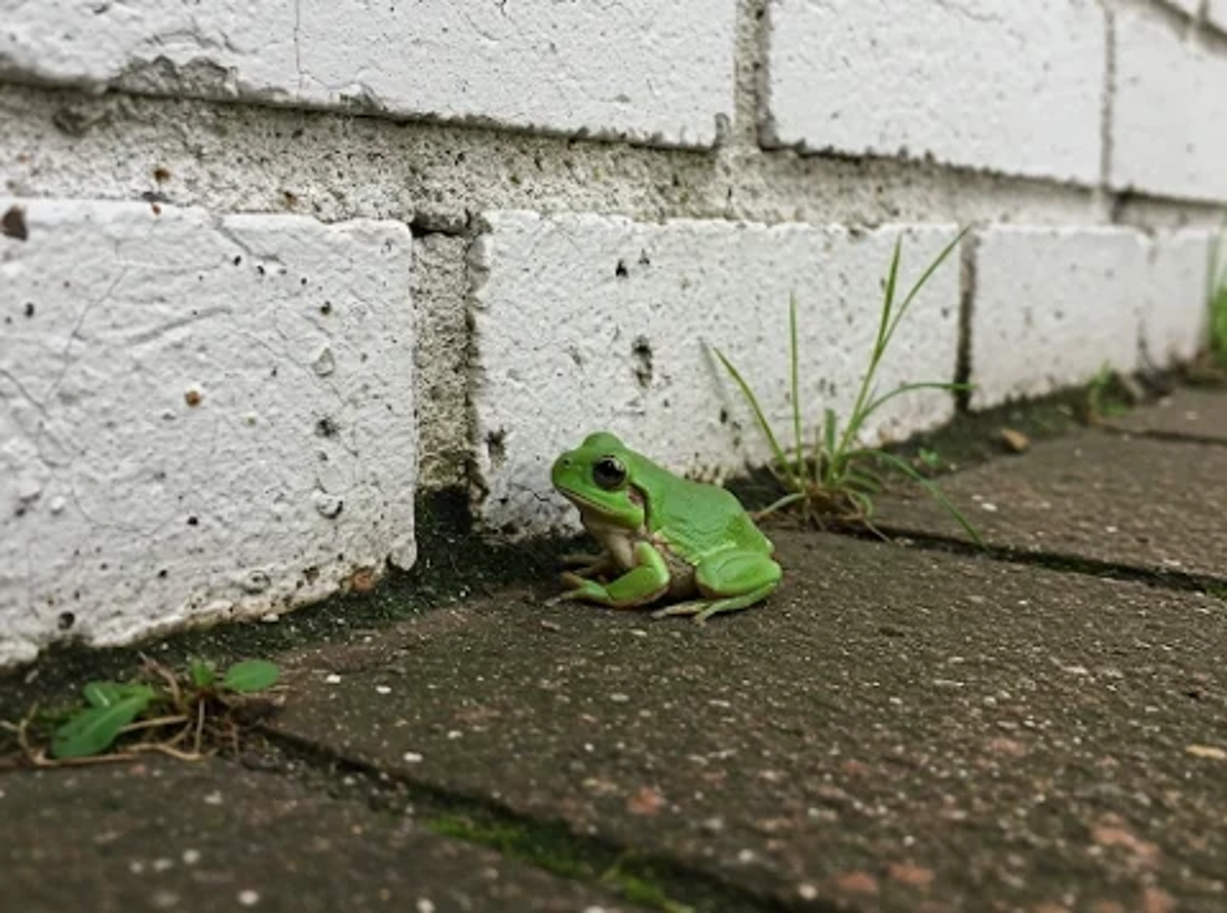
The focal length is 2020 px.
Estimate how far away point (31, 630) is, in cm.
38.6
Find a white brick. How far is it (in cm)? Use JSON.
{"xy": [665, 326], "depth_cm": 51.2}
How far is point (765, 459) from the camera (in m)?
0.558
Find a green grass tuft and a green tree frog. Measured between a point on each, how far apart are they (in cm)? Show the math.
Green grass tuft: at (839, 438), depth ≈ 59.0 cm
Green tree frog: at (660, 535), depth ≈ 46.6 cm
Gap across the image ≈ 6.0 cm
Depth gap = 59.0 - 46.6 = 12.4 cm
Distance = √(gap across the image² + depth gap²) = √(6.0² + 12.4²) = 13.8 cm
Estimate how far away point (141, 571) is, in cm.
40.1
